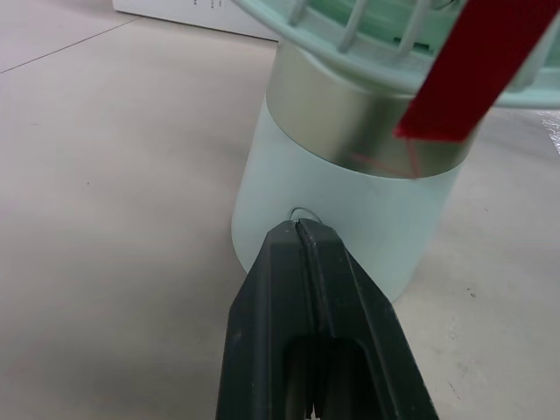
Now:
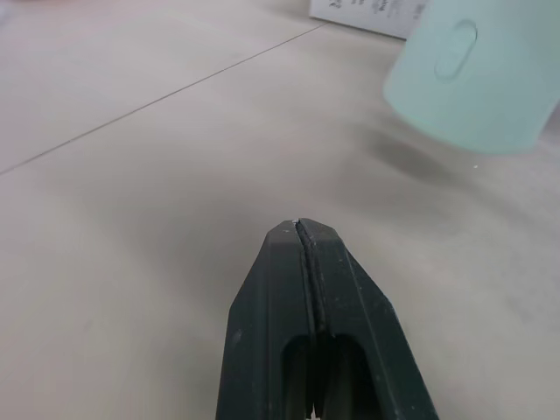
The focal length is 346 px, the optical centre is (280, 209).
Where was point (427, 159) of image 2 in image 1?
hidden
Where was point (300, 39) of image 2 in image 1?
[99, 39]
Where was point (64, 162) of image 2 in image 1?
out of view
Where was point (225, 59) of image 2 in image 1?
out of view
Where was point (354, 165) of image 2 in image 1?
[149, 220]
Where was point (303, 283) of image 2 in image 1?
on the gripper
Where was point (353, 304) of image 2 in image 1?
on the gripper
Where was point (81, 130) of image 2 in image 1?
out of view
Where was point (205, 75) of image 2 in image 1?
out of view
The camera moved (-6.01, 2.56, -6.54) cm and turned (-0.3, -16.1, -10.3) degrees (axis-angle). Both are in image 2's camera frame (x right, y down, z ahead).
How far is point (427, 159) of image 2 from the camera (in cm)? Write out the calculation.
In image 1: hidden, so can't triangulate
Depth ≈ 22.8 cm
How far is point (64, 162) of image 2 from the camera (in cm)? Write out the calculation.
In image 1: out of view, so can't triangulate
Depth ≈ 20.6 cm
